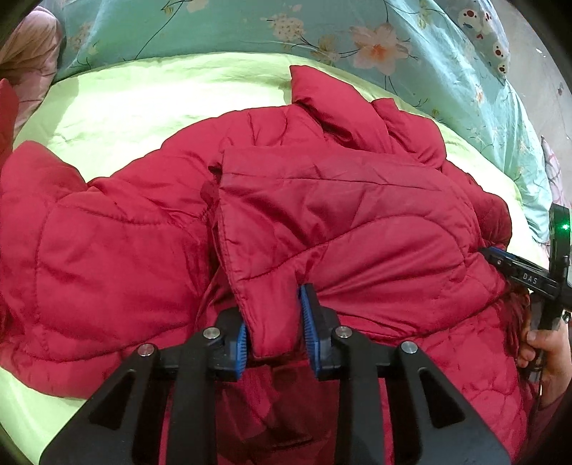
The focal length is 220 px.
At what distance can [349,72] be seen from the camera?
11.18 inches

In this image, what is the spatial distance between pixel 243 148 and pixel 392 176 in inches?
3.79

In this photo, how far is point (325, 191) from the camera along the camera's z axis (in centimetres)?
11.2

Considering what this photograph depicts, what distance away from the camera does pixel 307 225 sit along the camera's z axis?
0.11m

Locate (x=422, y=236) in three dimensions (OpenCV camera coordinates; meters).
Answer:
(0.092, 0.001, 0.116)

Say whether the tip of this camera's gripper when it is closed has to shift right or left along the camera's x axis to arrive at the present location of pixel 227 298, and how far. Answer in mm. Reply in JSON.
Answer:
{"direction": "left", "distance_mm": 23}

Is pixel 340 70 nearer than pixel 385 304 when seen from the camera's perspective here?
No

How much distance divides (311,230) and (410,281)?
0.234ft

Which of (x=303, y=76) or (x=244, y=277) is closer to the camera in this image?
(x=244, y=277)

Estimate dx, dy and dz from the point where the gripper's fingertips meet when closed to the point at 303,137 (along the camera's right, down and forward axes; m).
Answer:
(0.026, -0.122, 0.055)

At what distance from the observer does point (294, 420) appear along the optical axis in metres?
0.08

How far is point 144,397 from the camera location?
0.141 ft

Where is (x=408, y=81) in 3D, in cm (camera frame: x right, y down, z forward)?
(24.4, -28.0, 27.8)

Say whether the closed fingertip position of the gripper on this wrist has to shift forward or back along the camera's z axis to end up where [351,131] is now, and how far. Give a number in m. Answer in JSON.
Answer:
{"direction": "forward", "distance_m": 0.071}

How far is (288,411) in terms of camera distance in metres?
0.08

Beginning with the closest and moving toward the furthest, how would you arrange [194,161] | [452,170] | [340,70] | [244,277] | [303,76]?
[244,277], [194,161], [303,76], [452,170], [340,70]

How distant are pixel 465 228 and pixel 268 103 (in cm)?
24.8

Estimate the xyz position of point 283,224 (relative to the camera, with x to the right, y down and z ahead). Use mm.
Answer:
(4, -5, 106)

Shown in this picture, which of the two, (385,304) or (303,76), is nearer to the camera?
(385,304)

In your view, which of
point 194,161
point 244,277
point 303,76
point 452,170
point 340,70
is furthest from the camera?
point 340,70

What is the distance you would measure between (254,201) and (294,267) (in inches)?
1.44

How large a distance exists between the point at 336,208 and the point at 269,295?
0.06 m

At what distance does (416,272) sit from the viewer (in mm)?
114

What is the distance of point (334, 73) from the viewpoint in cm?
27.2

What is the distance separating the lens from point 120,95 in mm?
192

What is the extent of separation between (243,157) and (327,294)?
8.2cm

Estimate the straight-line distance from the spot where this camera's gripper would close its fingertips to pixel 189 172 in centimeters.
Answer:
9.6
